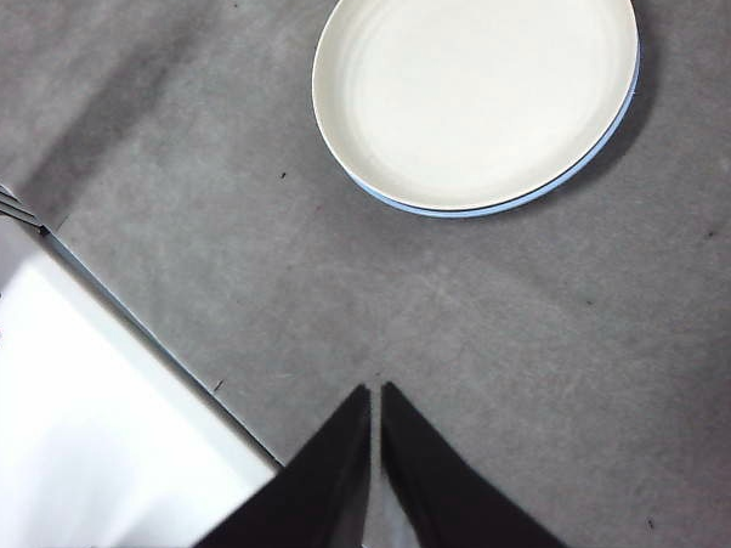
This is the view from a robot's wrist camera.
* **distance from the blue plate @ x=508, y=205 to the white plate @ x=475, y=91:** 9.3cm
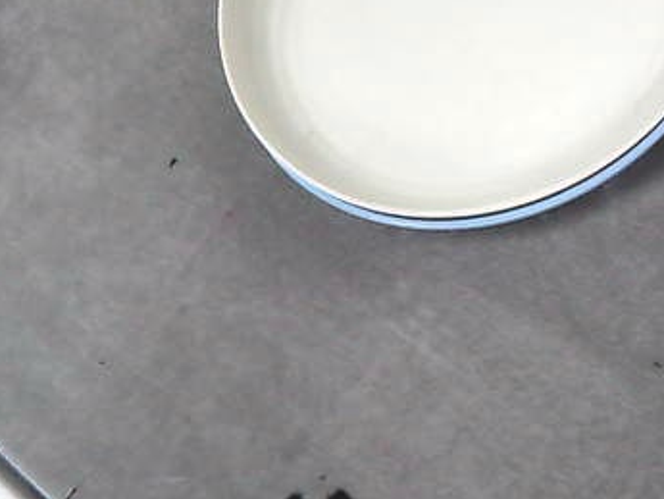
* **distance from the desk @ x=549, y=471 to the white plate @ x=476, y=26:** 18.7cm
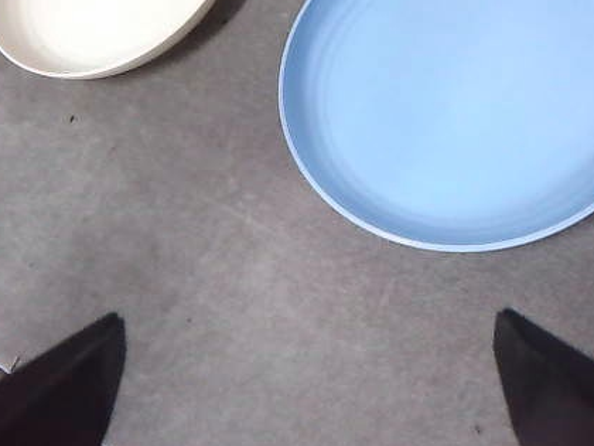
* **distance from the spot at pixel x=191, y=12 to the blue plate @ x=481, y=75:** 17.8cm
